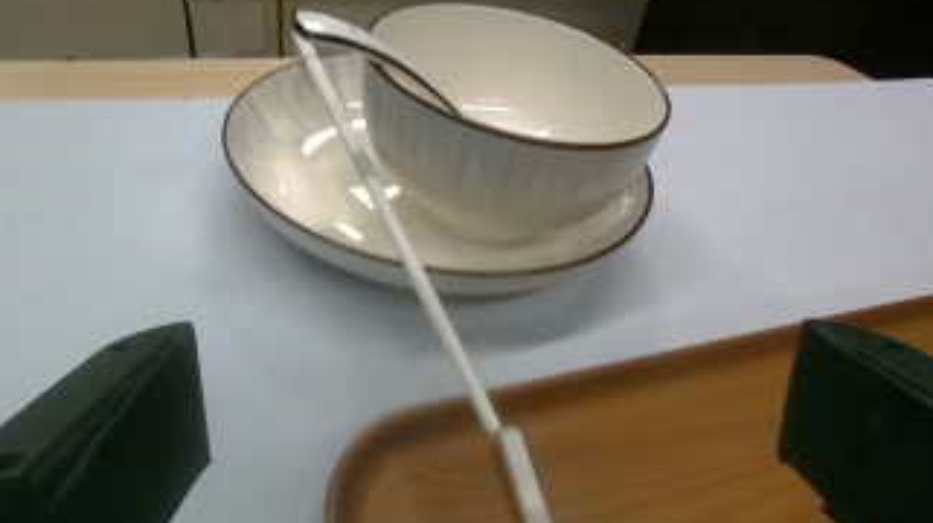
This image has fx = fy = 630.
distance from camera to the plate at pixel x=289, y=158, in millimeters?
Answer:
I'd say 282 millimeters.
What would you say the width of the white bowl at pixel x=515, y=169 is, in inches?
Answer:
3.9 inches wide.
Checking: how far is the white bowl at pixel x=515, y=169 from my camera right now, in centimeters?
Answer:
It's 20.0 centimeters away.
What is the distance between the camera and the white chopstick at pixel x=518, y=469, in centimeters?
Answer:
18.1 centimeters or so.
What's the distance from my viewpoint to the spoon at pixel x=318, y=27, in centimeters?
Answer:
19.4 centimeters, roughly.
